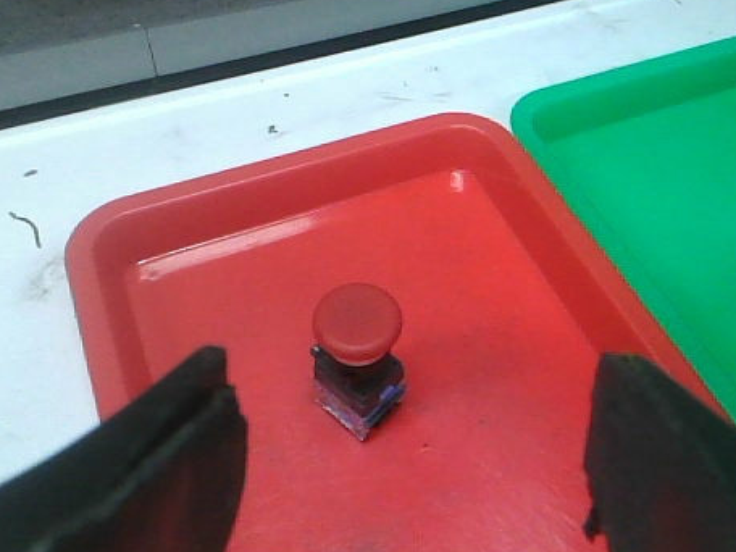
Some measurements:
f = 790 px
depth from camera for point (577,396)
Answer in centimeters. 39.9
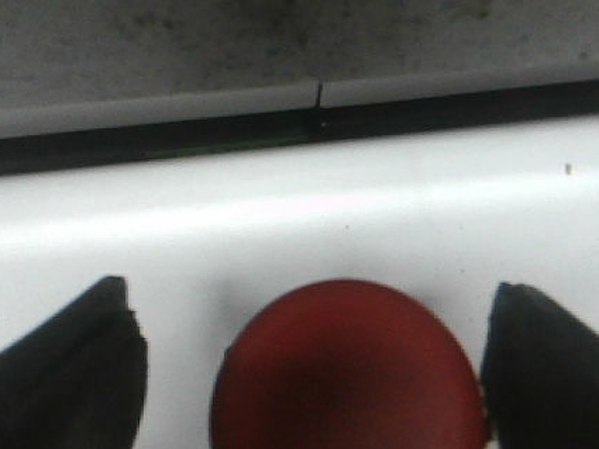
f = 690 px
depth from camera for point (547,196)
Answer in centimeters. 18.5
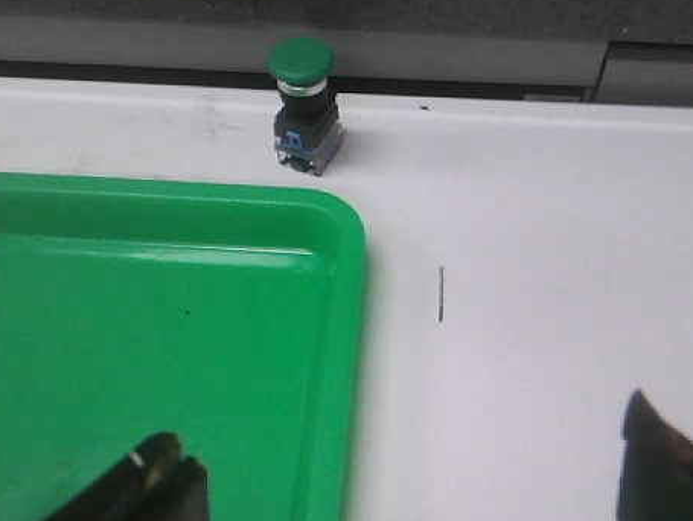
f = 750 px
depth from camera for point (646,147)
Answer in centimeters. 48.1
